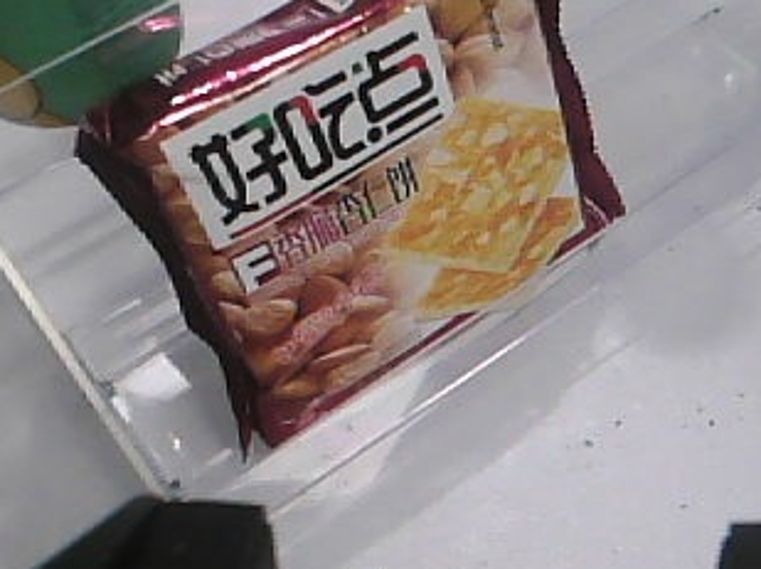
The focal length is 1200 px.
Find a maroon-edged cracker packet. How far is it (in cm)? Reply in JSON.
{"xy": [355, 178], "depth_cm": 33.4}
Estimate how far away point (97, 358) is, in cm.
41.3
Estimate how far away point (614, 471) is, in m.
0.383
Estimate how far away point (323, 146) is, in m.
0.324
